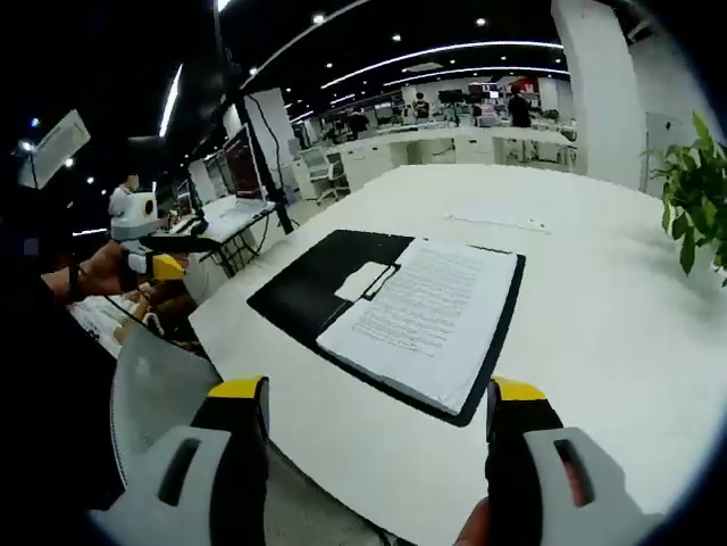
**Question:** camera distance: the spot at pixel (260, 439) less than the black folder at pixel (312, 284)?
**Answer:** Yes.

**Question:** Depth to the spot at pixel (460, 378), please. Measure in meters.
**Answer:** Roughly 0.236 meters.

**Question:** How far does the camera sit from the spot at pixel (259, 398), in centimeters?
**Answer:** Roughly 11.9 centimeters.

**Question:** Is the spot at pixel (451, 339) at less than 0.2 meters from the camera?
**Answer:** No.

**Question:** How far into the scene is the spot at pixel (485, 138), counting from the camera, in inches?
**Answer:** Roughly 71.8 inches.

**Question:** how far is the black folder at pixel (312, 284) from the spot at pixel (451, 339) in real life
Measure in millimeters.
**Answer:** Roughly 276 millimeters.

